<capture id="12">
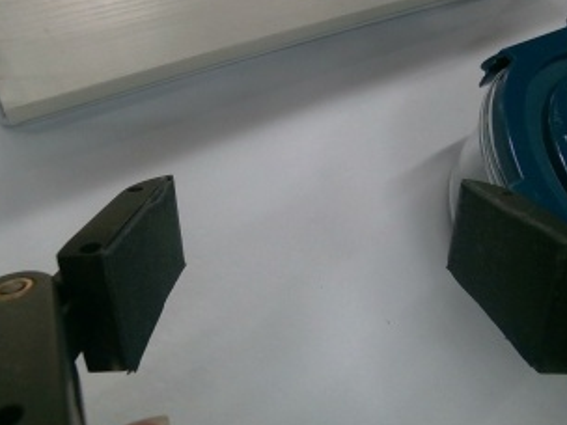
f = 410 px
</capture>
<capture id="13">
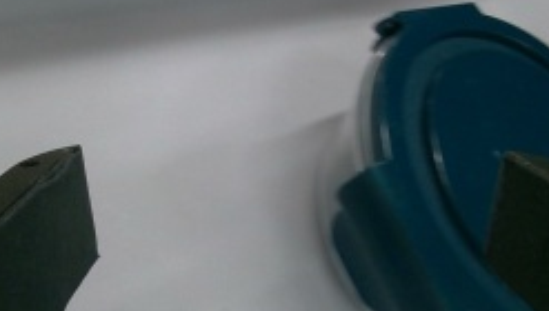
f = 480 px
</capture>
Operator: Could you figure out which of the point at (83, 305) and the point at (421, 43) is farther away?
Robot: the point at (421, 43)
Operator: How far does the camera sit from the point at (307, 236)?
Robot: 20.2 cm
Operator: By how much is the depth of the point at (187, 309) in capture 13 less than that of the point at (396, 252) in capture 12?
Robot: 2.7 cm
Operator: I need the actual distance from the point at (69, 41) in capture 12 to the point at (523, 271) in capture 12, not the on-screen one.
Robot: 21.0 cm
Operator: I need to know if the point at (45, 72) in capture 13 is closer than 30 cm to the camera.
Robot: yes
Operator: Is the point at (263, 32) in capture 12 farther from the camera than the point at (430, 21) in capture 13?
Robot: yes
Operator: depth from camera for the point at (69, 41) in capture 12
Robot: 19.4 cm
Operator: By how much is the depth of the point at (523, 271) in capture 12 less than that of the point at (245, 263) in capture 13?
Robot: 10.0 cm
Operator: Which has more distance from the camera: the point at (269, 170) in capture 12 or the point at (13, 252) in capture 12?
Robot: the point at (269, 170) in capture 12
